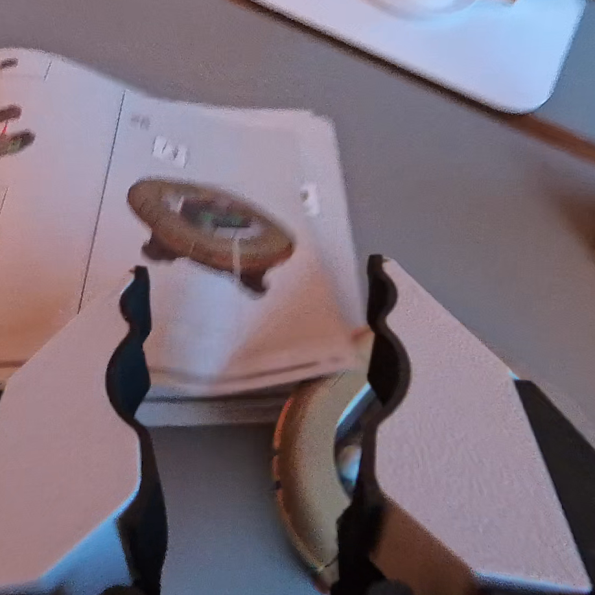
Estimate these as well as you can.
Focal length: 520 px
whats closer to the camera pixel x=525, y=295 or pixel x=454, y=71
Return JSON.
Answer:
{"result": "pixel x=525, y=295"}
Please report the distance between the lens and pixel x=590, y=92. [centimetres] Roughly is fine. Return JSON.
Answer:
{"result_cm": 36}
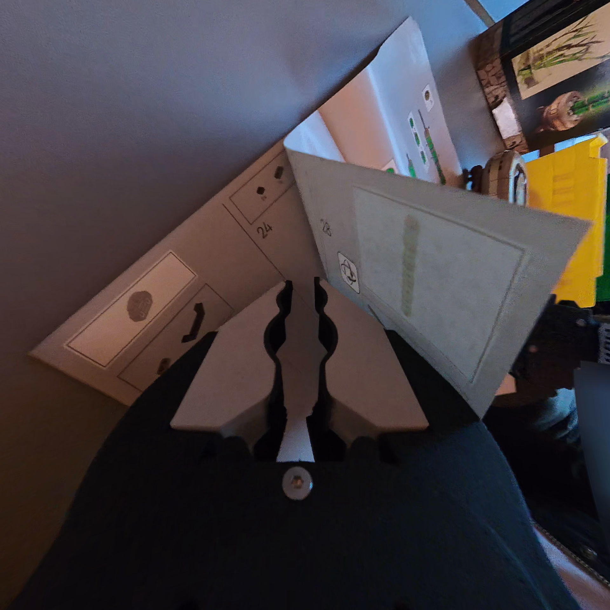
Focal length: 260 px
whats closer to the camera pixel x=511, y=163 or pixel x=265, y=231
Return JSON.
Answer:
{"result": "pixel x=265, y=231"}
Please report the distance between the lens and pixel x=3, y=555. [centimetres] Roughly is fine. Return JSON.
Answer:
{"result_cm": 9}
